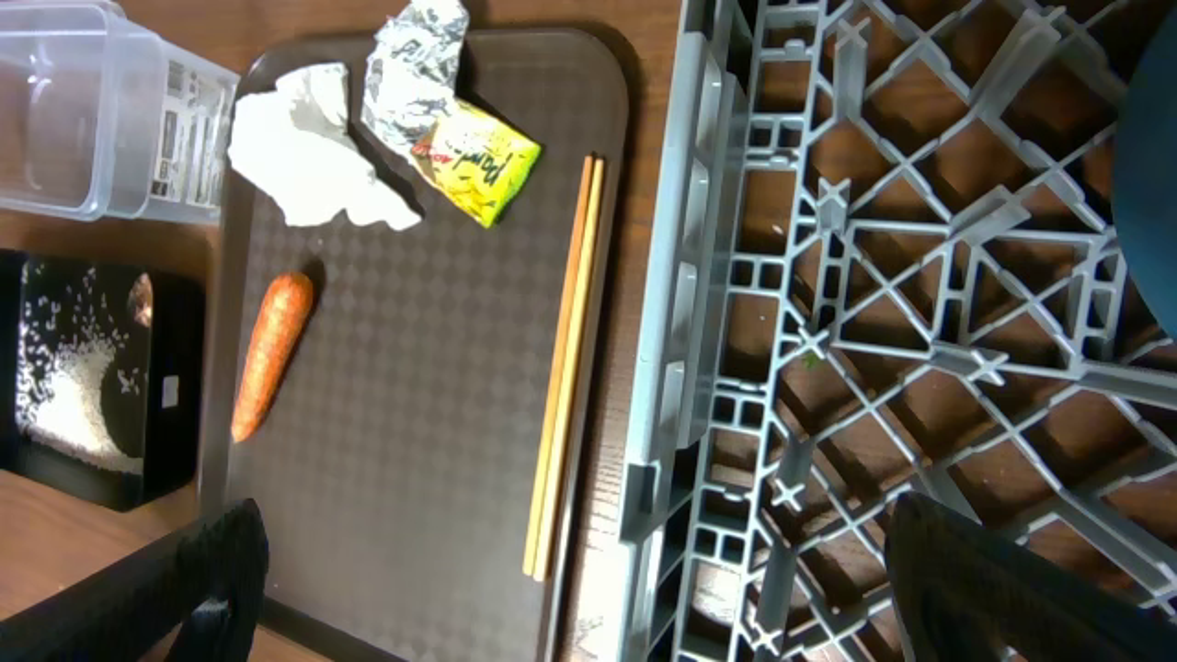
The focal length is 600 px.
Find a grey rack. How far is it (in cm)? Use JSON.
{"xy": [729, 140], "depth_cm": 26.4}
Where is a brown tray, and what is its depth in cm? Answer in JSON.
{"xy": [381, 467], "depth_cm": 38.9}
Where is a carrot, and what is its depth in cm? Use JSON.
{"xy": [287, 300], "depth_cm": 38.8}
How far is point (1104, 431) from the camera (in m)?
0.24
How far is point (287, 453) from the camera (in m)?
0.42
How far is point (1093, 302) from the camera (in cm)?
23.8
